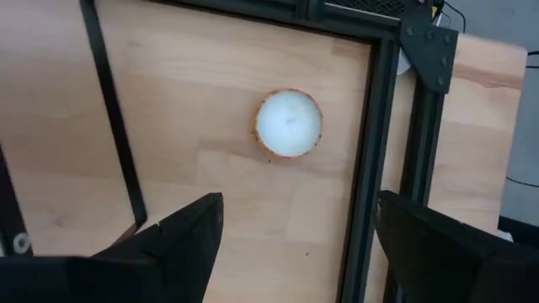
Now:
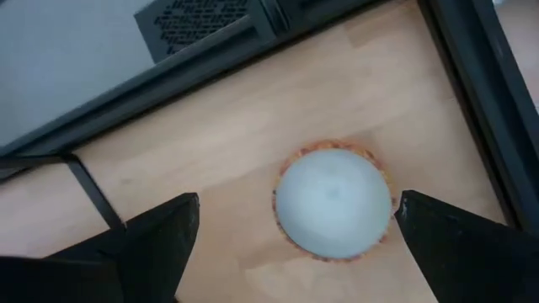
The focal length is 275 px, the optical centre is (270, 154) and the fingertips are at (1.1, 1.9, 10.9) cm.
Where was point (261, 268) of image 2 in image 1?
[214, 153]
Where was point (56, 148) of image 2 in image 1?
out of view
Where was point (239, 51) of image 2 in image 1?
[277, 12]
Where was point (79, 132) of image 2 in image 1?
out of view
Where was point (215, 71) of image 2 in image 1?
[254, 12]
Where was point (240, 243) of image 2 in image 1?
[207, 130]
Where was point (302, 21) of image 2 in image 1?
[319, 22]
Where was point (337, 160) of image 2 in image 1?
[304, 103]
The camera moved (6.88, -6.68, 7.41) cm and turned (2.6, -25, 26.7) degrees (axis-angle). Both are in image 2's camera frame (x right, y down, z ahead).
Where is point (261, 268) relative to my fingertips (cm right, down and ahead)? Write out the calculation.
In image 1: (214, 153)
Lens distortion: small
With the camera's turn undone = (214, 153) rotated by (-2.6, 25, -26.7) degrees = (340, 163)
Shift in y = 163 - 268 = -105 px
Pixels from centre = 163 - 154 = 9 px
Depth = (focal length * move down - pixels from centre * move ahead) / shift = (275 * (-6.68) - 9 * 7.41) / (-105) = (-1837 - 66.69) / (-105) = -1903.69 / (-105) = 18.1 cm
Right of the camera: about -0.6 cm
Down from the camera: about 7.7 cm
Offset = (right, down, depth) - fingertips = (-0.6, 7.7, 18.1) - (1.1, 1.9, 10.9) = (-1.7, 5.8, 7.2) cm
If I closed now, would that point be between the fingertips? no
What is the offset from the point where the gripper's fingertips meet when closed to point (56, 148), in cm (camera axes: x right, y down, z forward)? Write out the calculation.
In image 1: out of view, so can't triangulate
Depth by eye: about 20.1 cm
Right of the camera: about -15.9 cm
Down from the camera: about -0.4 cm
Offset = (right, down, depth) - fingertips = (-15.9, -0.4, 20.1) - (1.1, 1.9, 10.9) = (-17.0, -2.3, 9.2) cm
If I closed now, would that point be between the fingertips? no
